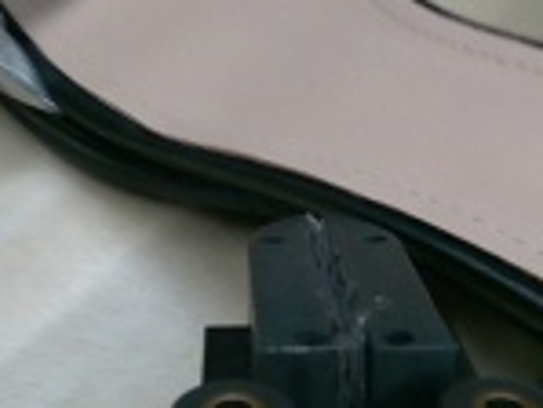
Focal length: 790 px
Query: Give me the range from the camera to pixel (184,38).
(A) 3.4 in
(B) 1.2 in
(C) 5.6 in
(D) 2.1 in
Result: C
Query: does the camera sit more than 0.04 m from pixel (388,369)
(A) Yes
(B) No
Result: A
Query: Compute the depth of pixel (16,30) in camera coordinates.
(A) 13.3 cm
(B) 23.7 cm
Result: A
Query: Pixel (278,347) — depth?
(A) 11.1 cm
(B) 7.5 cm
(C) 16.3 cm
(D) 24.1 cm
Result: B
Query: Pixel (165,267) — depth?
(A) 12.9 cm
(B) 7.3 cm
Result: A
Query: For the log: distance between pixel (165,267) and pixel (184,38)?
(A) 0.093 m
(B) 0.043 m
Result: B
